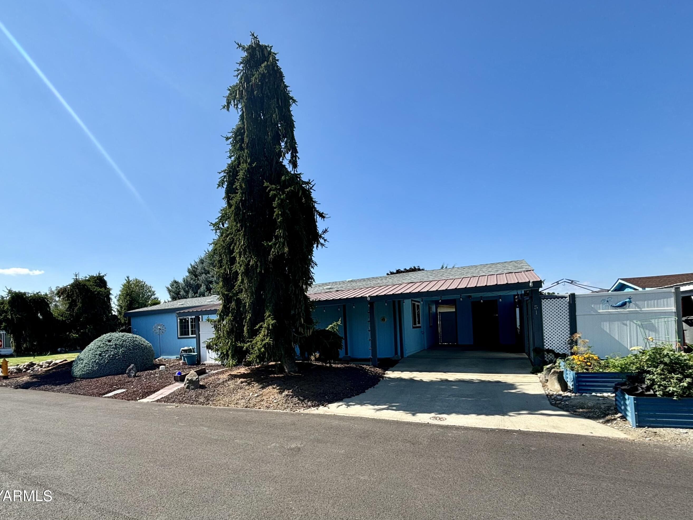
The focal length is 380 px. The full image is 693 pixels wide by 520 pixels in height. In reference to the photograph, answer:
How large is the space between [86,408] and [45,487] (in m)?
5.45

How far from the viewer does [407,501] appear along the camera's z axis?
353 cm

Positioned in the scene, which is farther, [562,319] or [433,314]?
[433,314]

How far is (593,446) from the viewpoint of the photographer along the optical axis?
16.0 ft

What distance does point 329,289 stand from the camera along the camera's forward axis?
1788 cm

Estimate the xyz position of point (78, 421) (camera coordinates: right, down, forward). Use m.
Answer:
(-5.22, 3.13, 7.26)

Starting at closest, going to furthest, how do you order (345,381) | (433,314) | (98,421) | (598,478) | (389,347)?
1. (598,478)
2. (98,421)
3. (345,381)
4. (389,347)
5. (433,314)

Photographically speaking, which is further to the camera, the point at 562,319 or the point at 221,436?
the point at 562,319

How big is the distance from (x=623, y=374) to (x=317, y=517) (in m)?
6.89

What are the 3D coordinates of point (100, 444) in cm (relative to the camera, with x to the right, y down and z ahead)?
(-367, 274, 557)

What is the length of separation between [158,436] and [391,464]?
379 cm

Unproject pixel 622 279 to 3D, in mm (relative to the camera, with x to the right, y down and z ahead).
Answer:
(16565, 1179, 22994)

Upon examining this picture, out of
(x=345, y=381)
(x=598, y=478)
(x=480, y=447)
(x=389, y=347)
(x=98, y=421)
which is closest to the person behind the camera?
(x=598, y=478)

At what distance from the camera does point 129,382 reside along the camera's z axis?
11647mm

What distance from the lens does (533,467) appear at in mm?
4240

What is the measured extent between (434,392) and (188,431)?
16.8 ft

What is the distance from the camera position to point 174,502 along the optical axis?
11.7 ft

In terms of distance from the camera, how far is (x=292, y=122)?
10.2m

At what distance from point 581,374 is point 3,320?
837 inches

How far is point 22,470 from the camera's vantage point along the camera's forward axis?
14.9 feet

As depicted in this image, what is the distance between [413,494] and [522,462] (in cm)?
157

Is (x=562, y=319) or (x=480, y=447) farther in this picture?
(x=562, y=319)

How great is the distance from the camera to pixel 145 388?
10632 mm
